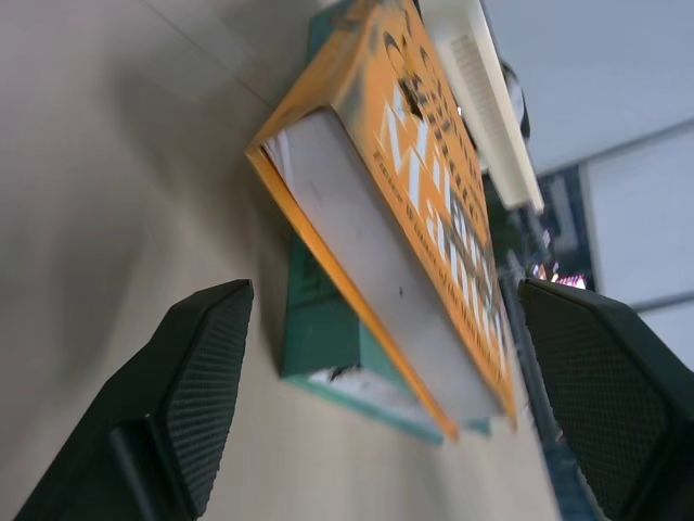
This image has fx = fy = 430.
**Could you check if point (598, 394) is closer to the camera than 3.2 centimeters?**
no

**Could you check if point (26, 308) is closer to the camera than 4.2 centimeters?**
no

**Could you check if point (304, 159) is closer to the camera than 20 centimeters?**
yes

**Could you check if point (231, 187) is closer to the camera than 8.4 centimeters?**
no

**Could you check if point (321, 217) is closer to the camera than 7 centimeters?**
no

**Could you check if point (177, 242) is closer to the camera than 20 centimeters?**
yes

